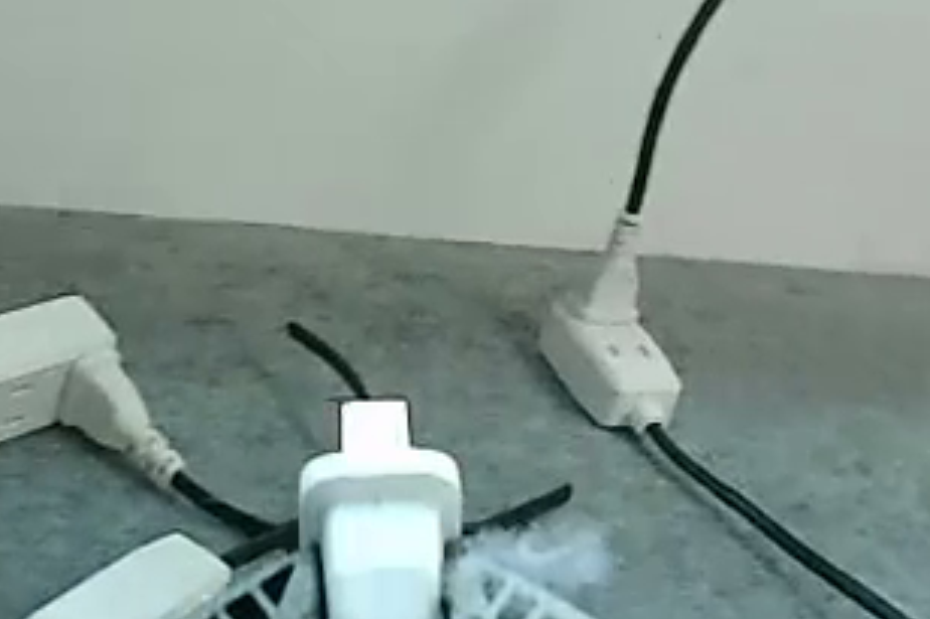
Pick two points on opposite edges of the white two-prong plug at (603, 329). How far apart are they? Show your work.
Actual size ~ 3.6 cm
Opposite edges: (540, 346), (640, 320)
Size in pixels = sqrt((640 - 540)**2 + (346 - 320)**2) = 103 px
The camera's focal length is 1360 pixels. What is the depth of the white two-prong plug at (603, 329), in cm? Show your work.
Depth = focal length * actual size / size in pixels = 1360 * 3.6 / 103 = 47.5 cm
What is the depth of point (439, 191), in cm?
54.4
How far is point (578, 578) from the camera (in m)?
0.380
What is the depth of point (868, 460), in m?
0.482
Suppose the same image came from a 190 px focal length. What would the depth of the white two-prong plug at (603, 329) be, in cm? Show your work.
Depth = focal length * actual size / size in pixels = 190 * 3.6 / 103 = 6.6 cm
